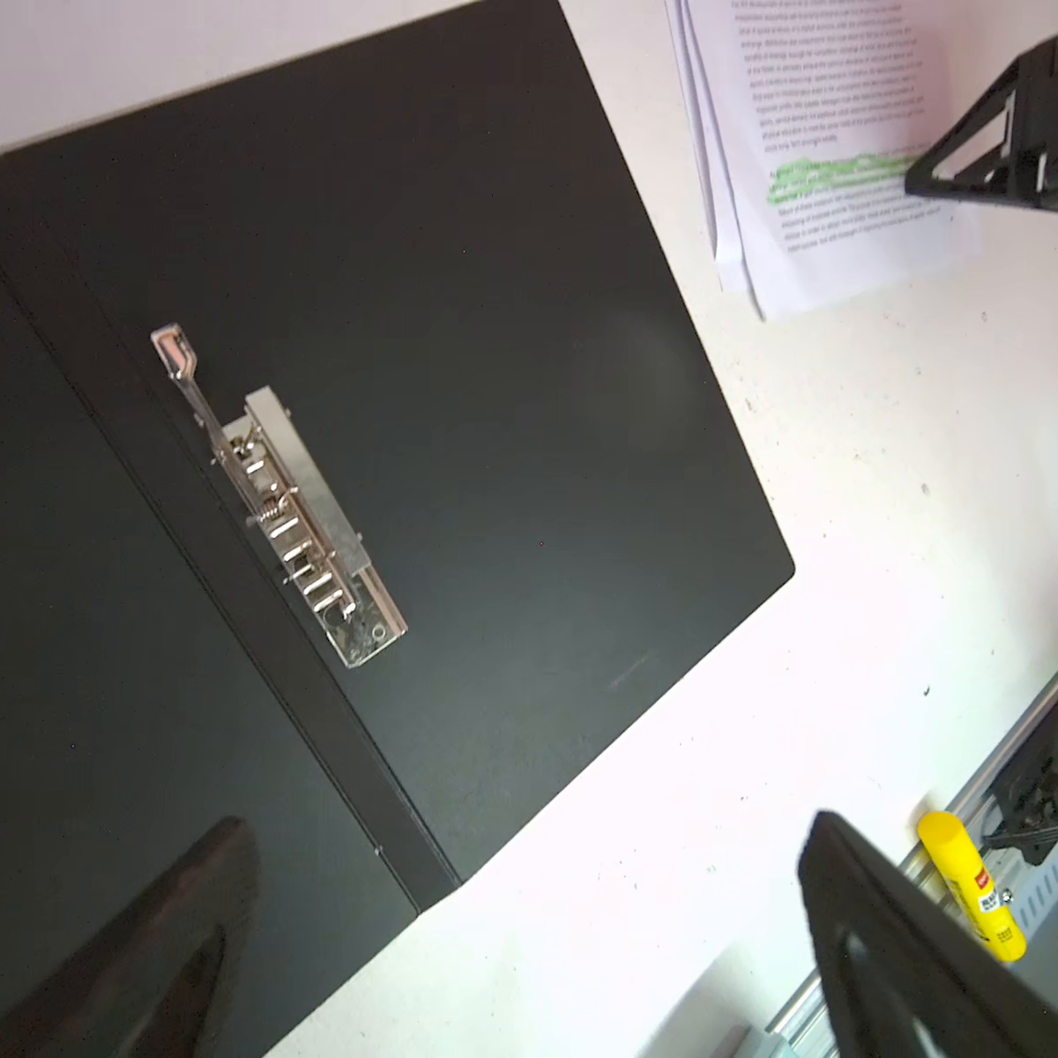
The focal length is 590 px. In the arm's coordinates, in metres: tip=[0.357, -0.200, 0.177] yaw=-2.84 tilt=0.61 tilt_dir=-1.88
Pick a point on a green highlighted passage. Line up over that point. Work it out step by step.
Green highlighted passage: at (800, 178)
Where the gripper would land: (364, 663)
Error right in the picture ≈ 0.238 m
Error up in the picture ≈ 0.237 m
Picture right, in the arm's axes = (cos(yaw), sin(yaw)) = (cos(-2.84), sin(-2.84)) = (-0.955, -0.297)
Picture up, in the arm's axes = (-sin(yaw), cos(yaw)) = (0.297, -0.955)
Move = error right × picture right + error up × picture up = 0.238 × (-0.955, -0.297) + 0.237 × (0.297, -0.955) = (-0.157, -0.297) m
Goal = tip + move = (0.357, -0.200) + (-0.157, -0.297) = (0.200, -0.497) m
Length of the move = √((-0.157)² + (-0.297)²) = 0.336 m
Lined up to begin with (within 0.02 m)? 0.336 ≥ 0.02, so no
